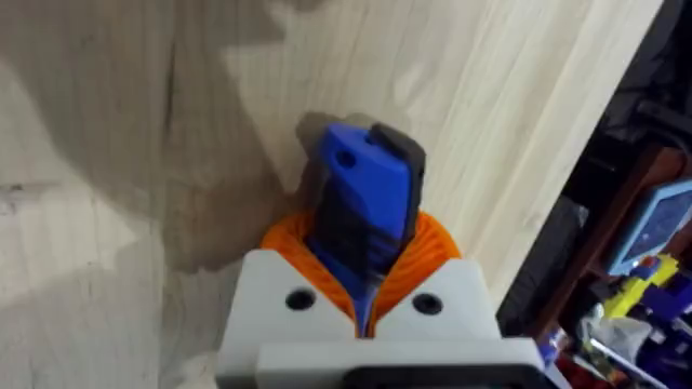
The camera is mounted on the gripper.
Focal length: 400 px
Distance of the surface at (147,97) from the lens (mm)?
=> 124 mm
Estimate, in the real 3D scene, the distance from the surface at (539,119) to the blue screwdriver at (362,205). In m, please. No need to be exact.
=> 0.16 m
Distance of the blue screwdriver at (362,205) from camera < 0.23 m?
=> Yes
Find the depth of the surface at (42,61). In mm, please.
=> 105 mm
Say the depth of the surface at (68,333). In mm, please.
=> 156 mm
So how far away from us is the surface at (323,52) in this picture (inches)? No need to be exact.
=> 6 in
